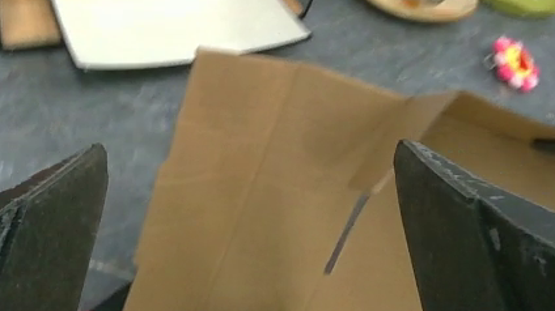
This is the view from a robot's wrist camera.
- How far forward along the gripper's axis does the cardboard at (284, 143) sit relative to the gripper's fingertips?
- Roughly 0.071 m.
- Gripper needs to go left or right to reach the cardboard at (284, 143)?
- The cardboard at (284, 143)? right.
